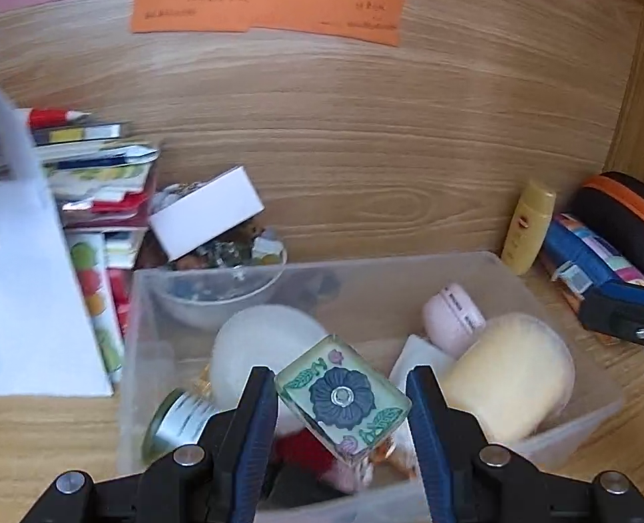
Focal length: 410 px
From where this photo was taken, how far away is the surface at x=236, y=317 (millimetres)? 196
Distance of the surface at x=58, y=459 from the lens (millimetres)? 188
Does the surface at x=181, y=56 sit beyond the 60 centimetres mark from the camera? No
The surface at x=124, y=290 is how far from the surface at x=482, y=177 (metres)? 0.320
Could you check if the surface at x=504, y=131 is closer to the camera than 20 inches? Yes
